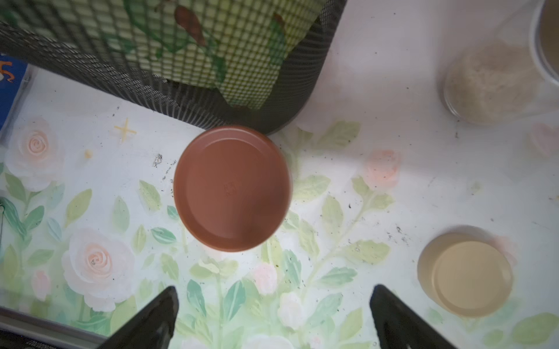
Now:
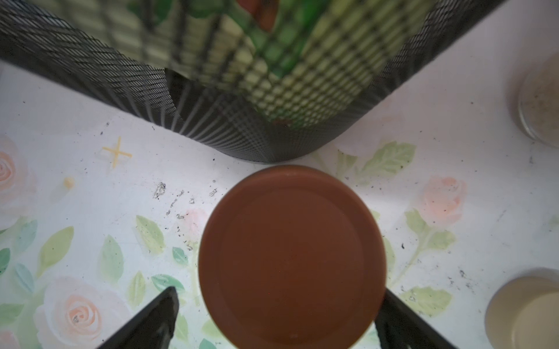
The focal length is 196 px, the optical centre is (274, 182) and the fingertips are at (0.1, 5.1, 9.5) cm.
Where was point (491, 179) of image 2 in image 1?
[423, 151]
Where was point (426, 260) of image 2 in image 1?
[369, 218]
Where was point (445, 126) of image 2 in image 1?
[385, 108]
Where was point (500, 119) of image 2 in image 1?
[430, 101]
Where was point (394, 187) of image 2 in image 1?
[343, 158]
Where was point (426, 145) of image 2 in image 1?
[369, 123]
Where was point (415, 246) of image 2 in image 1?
[360, 206]
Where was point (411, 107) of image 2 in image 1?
[357, 92]
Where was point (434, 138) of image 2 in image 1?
[376, 117]
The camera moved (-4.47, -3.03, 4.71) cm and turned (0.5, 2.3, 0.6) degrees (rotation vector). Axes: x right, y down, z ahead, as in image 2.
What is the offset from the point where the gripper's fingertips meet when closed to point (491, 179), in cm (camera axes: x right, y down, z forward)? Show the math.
Same point in image 1: (423, 151)
Lens distortion: small
Corrected for the turn = (423, 151) rotated by (-0.5, -2.3, -0.6) degrees = (410, 152)
Shift in x = 410 - 491 = -81 px
Pixels from centre = 410 - 274 = 136 px
Depth = (focal length · move right - pixels from centre · move ahead) / shift = (196 · (-4.47) - 136 · 4.71) / (-81) = (-876.12 - 640.56) / (-81) = -1516.68 / (-81) = 18.7 cm
Right of the camera = (x - centre x) · depth / focal length = (491 - 274) · 18.7 / 196 = 20.7 cm
Down from the camera = (y - centre y) · depth / focal length = (179 - 182) · 18.7 / 196 = -0.3 cm
From the fingertips = (right, down, depth) - fingertips = (20.7, -0.3, 18.7) - (0.1, 5.1, 9.5) = (20.6, -5.4, 9.2) cm
Is that point where the fingertips would close? no
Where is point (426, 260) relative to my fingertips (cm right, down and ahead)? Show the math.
Same point in image 1: (369, 218)
Lens distortion: small
Corrected for the turn = (369, 218) rotated by (-0.5, -2.3, -0.6) degrees = (360, 218)
Shift in x = 360 - 426 = -66 px
Pixels from centre = 360 - 274 = 86 px
Depth = (focal length · move right - pixels from centre · move ahead) / shift = (196 · (-4.47) - 86 · 4.71) / (-66) = (-876.12 - 405.06) / (-66) = -1281.18 / (-66) = 19.4 cm
Right of the camera ≈ 15.1 cm
Down from the camera ≈ 7.3 cm
From the fingertips = (right, down, depth) - fingertips = (15.1, 7.3, 19.4) - (0.1, 5.1, 9.5) = (15.0, 2.2, 9.9) cm
Is that point where the fingertips would close? no
